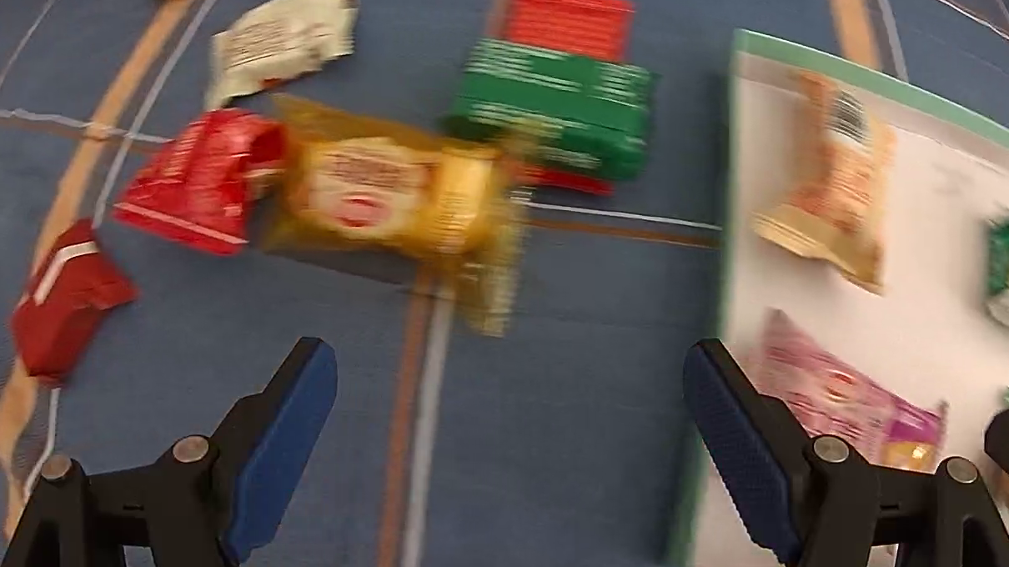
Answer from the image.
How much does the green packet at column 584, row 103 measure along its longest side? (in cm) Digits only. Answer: 7.2
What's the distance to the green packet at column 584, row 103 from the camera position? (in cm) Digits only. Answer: 18.6
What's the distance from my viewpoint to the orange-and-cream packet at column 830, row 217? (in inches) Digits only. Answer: 6.4
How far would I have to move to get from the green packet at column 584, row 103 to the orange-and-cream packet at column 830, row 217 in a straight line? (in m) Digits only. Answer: 0.103
